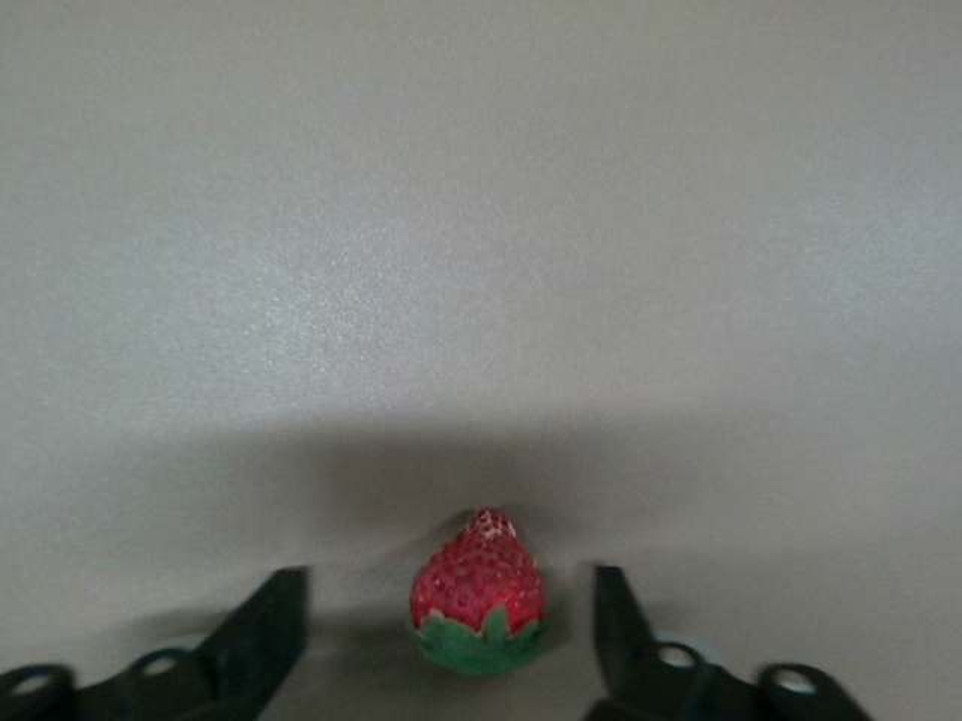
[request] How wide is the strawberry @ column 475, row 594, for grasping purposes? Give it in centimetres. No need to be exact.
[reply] Best guess: 3 cm.
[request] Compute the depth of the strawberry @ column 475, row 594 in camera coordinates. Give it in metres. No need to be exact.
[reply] The strawberry @ column 475, row 594 sits about 0.13 m away.
